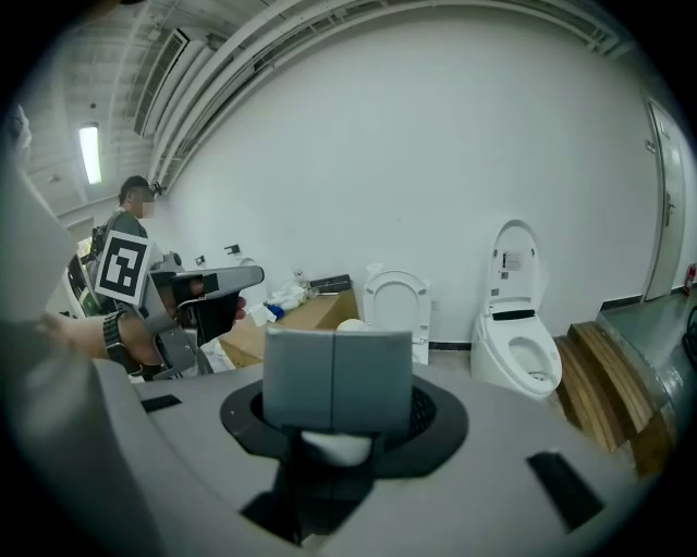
Any idea how far pixel (318, 312) is from pixel (331, 270) in centimetres? Round it. Answer in a sentence.
Pixel (331, 270) lies at a distance from pixel (318, 312) of about 45 centimetres.
Who is nearer to the camera, pixel (349, 302) or pixel (404, 224)? Answer in a sentence.
Of pixel (349, 302) and pixel (404, 224), the lower depth value goes to pixel (404, 224).
Find which of pixel (331, 270) and pixel (236, 313) lies farther from the camera. Answer in a sentence.
Of the pair pixel (331, 270) and pixel (236, 313), the one farther out is pixel (331, 270).
Of pixel (267, 146) and pixel (318, 312), is the latter farther from the camera? Yes or no?
No
How far is pixel (211, 161) from me, looking through this camera in centimetres? Round it. Answer in a sentence.
Pixel (211, 161) sits 134 centimetres from the camera.
what is distance between pixel (349, 302) and pixel (404, 224)
I need it in centimetres. Round it. Answer in a sentence.
A straight line from pixel (349, 302) to pixel (404, 224) would be 65 centimetres long.
how far away is pixel (267, 146) from pixel (211, 161)
I need it in centimetres. Round it. Tell me briefly.
Straight-line distance, pixel (211, 161) to pixel (267, 146): 100 centimetres.
